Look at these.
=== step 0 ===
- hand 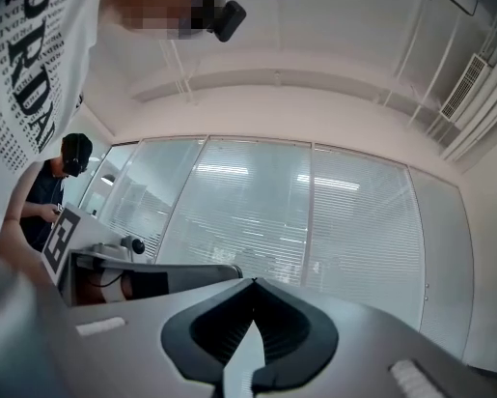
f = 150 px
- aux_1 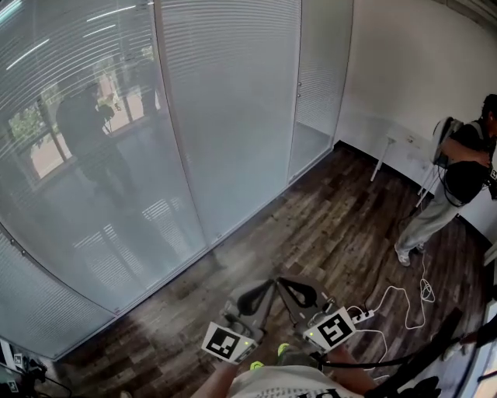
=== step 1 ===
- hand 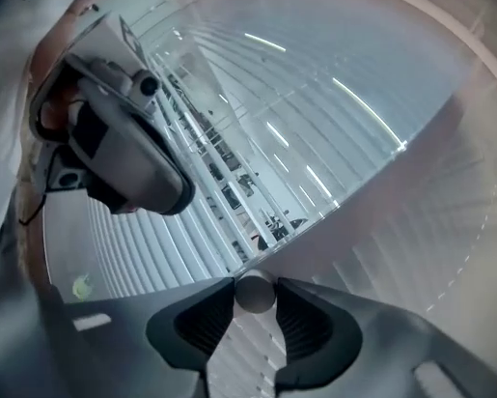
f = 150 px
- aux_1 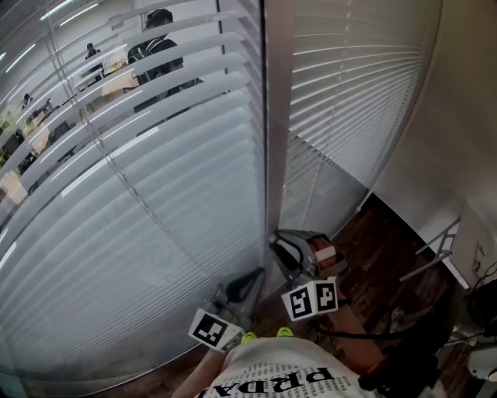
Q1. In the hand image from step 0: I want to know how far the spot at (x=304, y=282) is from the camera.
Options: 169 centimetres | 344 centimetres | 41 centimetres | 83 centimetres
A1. 83 centimetres

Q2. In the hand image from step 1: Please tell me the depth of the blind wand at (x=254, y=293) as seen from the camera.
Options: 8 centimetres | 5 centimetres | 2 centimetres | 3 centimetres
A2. 8 centimetres

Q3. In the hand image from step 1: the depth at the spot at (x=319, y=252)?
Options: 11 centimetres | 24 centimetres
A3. 11 centimetres

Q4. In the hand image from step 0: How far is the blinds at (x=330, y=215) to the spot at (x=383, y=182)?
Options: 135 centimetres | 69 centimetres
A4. 69 centimetres

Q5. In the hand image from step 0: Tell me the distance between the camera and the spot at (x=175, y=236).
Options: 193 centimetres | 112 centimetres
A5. 112 centimetres

